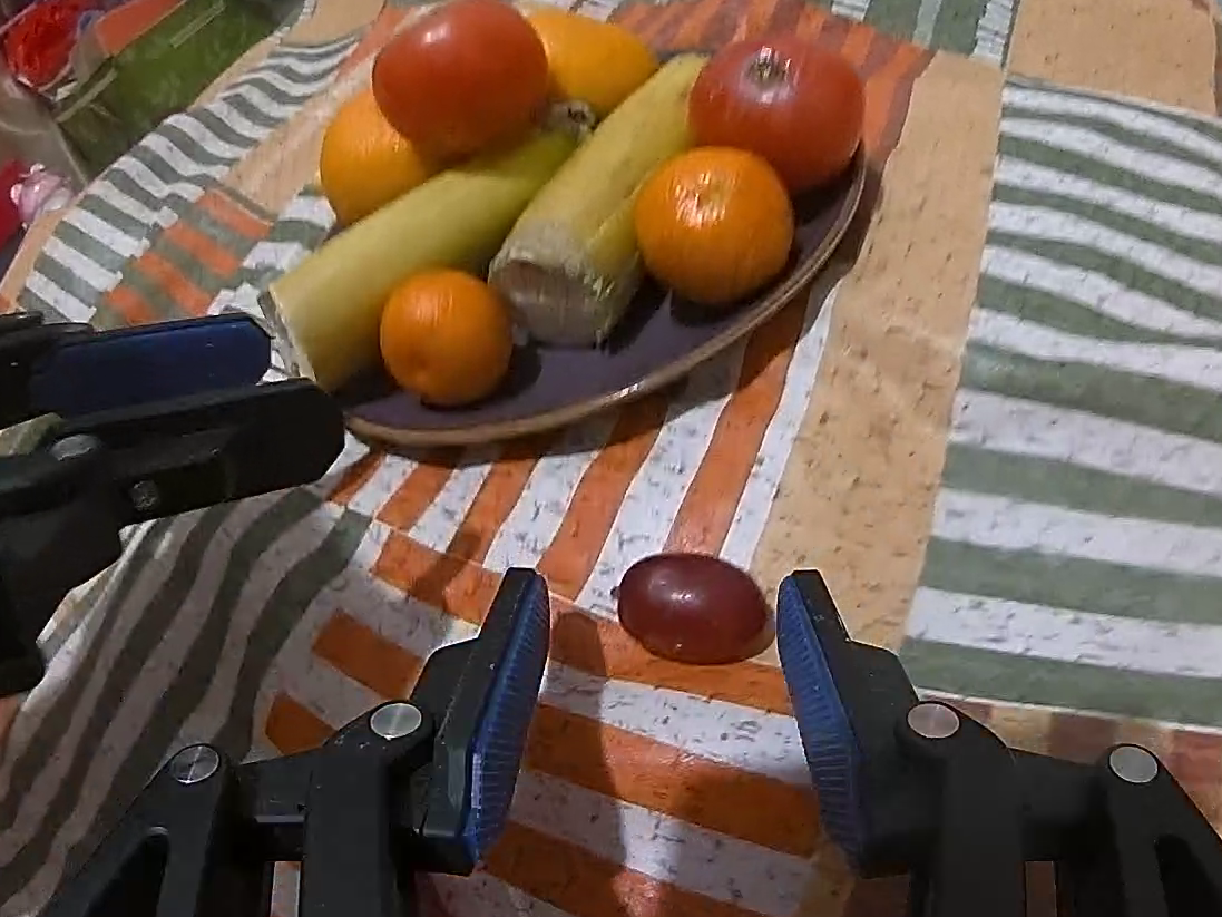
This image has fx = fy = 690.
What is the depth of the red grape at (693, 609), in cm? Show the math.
Actual size ≈ 2.1 cm
Edges: (693, 553), (693, 664)
Apparent size = 664 − 553 = 111 px
Depth = focal length × actual size ÷ apparent size = 690 × 2.1 ÷ 111 = 13.1 cm
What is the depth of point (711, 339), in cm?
15.0
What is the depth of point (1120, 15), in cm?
24.8
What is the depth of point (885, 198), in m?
0.185
